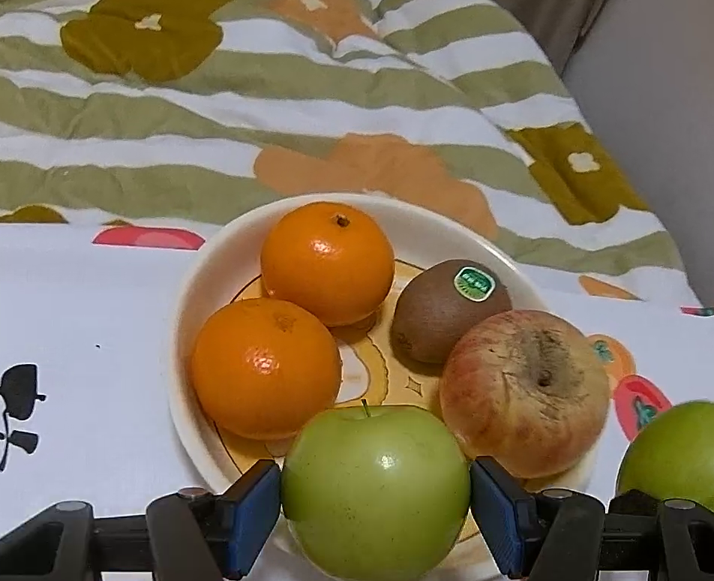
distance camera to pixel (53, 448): 197 mm.
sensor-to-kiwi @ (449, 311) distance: 251 mm.
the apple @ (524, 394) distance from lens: 199 mm.
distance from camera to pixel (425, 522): 127 mm.
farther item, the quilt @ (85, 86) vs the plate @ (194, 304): The quilt.
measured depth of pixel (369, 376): 256 mm.
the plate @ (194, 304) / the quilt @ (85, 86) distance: 581 mm.
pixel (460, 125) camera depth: 732 mm.
